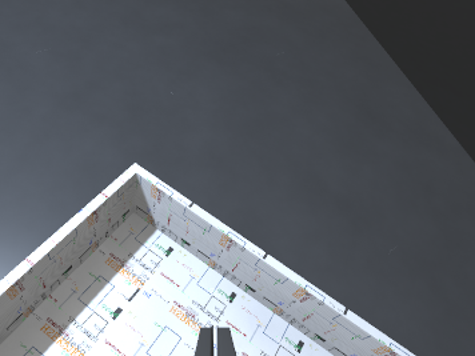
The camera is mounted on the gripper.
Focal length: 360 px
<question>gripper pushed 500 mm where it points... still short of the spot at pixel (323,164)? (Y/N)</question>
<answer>N.</answer>
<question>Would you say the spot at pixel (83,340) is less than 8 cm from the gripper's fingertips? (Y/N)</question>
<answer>N.</answer>
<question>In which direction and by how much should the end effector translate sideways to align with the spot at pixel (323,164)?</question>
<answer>Close to 10.8 cm right.</answer>
